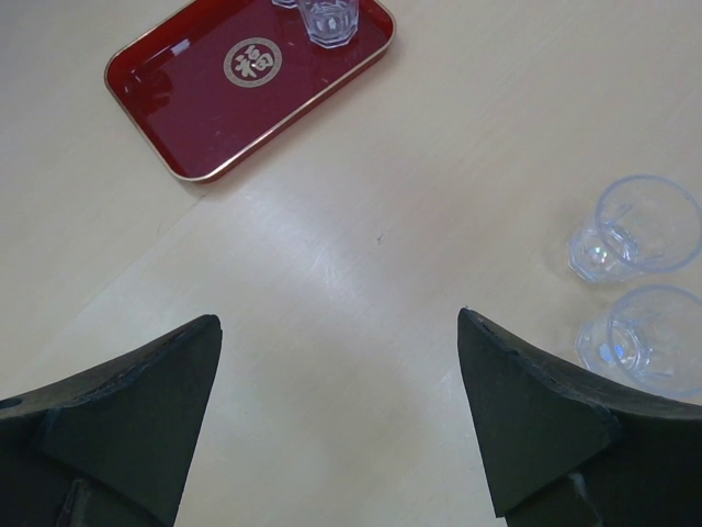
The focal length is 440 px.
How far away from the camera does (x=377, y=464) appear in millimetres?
305

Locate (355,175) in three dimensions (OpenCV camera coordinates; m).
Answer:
(0.002, -0.077, 0.365)

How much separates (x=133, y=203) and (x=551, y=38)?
0.399 meters

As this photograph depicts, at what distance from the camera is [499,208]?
0.347m

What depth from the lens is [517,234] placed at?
0.340 meters

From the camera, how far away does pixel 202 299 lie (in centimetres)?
34.8

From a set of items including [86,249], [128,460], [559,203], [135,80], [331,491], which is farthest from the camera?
[135,80]

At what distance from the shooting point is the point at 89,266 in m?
0.365

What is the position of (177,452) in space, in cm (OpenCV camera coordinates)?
(-4.6, 4.9, 11.2)

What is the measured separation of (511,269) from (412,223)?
0.084 m

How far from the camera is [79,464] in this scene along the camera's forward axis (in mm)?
73

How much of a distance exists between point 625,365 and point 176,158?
0.395 meters

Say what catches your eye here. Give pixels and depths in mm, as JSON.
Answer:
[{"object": "tray", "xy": [188, 92], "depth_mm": 399}]

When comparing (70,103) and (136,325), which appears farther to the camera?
(70,103)

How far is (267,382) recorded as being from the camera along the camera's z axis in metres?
0.327

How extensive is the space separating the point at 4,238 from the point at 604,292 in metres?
0.502

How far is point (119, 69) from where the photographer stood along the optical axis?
39.9 centimetres

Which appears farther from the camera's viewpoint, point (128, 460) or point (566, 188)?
point (566, 188)
